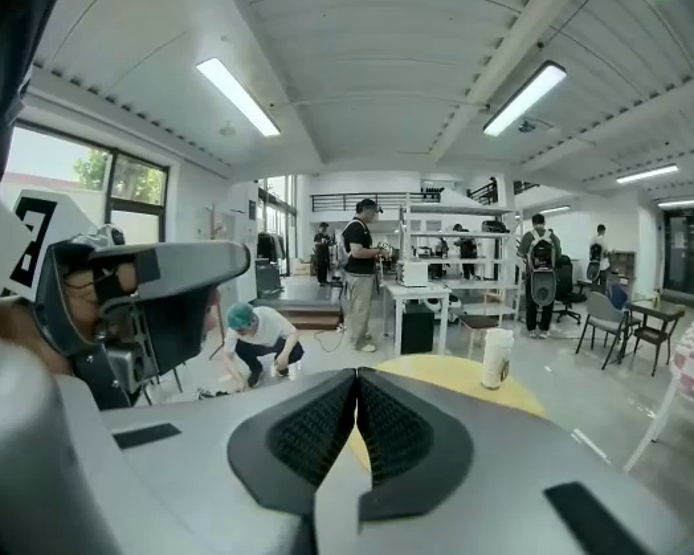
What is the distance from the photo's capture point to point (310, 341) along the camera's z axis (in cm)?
268.9

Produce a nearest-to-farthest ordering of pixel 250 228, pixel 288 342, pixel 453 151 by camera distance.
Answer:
pixel 288 342
pixel 453 151
pixel 250 228

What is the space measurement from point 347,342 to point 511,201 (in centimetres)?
389.8

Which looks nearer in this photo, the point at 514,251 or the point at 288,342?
the point at 288,342

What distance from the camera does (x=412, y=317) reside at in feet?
7.05

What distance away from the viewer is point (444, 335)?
6.628 ft

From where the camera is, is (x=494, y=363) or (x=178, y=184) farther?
(x=178, y=184)

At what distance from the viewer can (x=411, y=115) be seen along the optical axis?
6.799 feet

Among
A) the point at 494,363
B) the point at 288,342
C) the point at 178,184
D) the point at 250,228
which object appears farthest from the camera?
the point at 250,228

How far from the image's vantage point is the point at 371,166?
3278 mm

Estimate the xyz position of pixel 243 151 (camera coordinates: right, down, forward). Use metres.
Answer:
(-1.803, -2.128, 2.874)

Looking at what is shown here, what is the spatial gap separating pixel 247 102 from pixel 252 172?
2275 mm

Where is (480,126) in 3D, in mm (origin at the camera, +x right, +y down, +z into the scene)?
(1833, -2097, 2026)

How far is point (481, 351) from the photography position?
79.40 inches

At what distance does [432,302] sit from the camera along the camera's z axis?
312.0cm

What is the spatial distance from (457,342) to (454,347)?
16.2 centimetres

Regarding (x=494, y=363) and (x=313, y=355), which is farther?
(x=313, y=355)

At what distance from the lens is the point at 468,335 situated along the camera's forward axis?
2.48 m

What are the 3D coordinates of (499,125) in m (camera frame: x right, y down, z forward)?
(1.635, -1.638, 1.480)

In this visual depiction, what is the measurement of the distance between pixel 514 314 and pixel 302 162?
4.64 m

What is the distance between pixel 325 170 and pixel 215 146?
1908mm

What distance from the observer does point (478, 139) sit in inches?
92.57

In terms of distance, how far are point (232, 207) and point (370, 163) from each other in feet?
9.05
